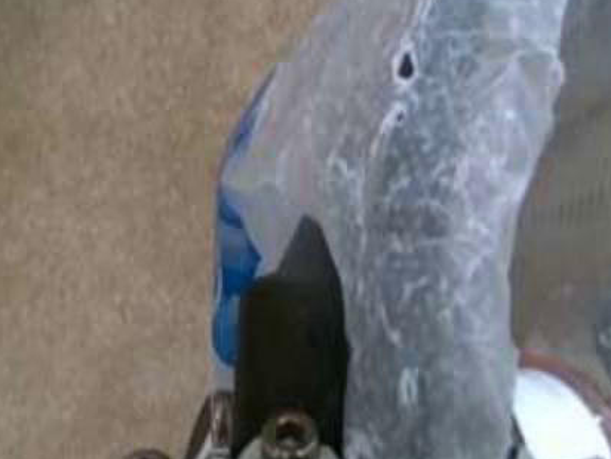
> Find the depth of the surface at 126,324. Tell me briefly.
About 52.7 centimetres from the camera.
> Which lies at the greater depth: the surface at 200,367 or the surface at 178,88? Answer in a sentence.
The surface at 178,88 is further away.
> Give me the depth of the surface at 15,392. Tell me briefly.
Approximately 50.9 centimetres.
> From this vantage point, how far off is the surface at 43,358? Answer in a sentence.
The depth is 52.0 centimetres.
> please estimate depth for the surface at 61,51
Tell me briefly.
Depth: 64.7 centimetres.
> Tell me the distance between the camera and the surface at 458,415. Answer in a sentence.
It's about 9.3 centimetres away.
